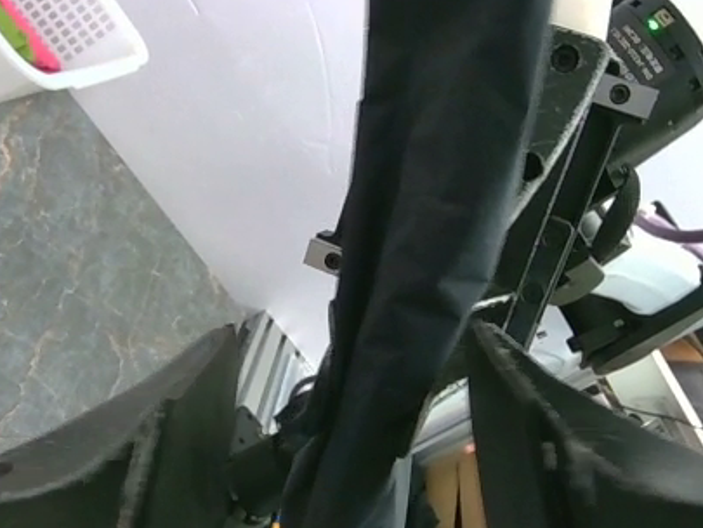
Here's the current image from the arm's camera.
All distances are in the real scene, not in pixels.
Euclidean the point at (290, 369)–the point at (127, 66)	41.9 centimeters
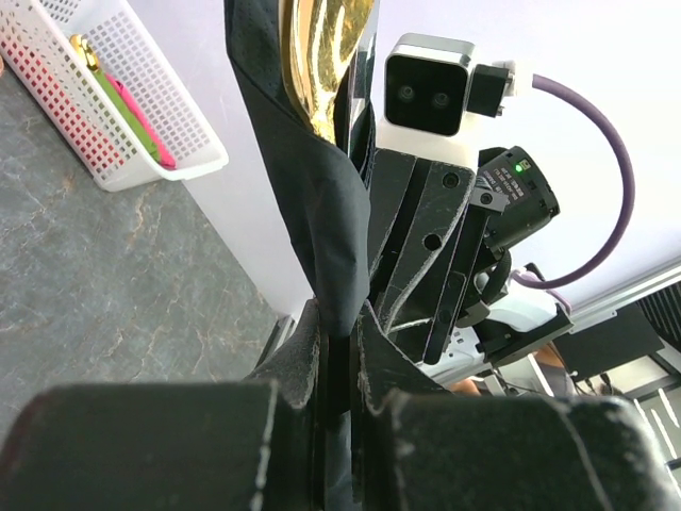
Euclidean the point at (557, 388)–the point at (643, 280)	34.3 centimeters
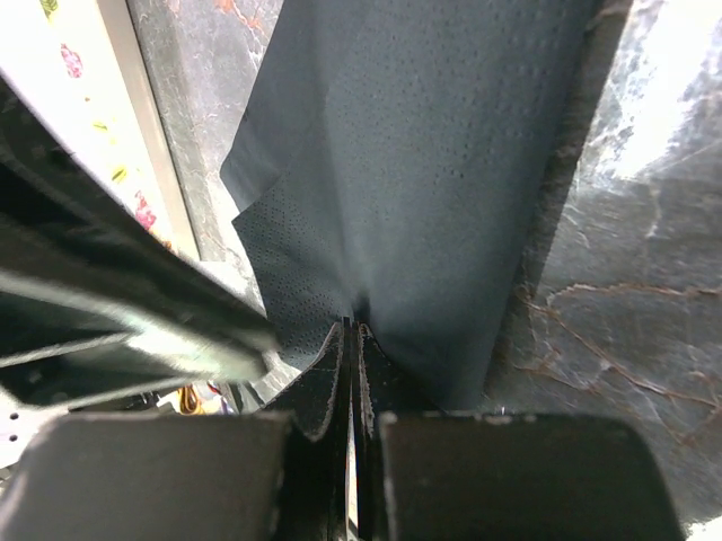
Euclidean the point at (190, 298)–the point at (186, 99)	12.0 centimeters
